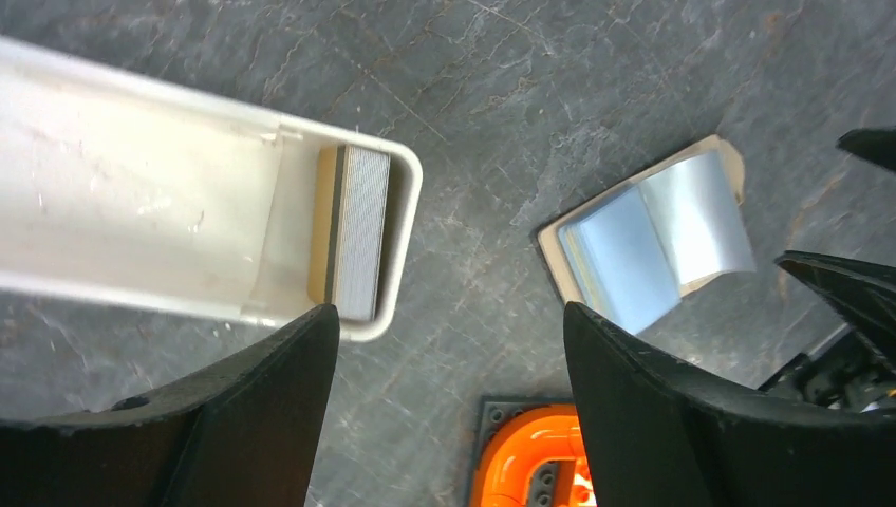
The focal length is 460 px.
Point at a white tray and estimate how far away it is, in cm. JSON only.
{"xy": [156, 174], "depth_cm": 24.2}
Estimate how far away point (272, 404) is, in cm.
9.3
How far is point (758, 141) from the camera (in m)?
0.36
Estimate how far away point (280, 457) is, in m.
0.10
